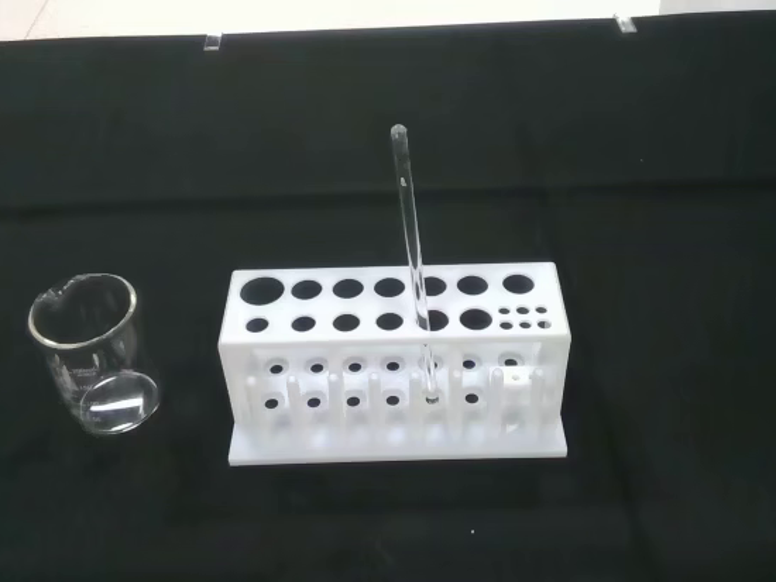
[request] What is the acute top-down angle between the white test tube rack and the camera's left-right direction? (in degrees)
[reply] 0
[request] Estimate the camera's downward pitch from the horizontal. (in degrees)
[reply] 44
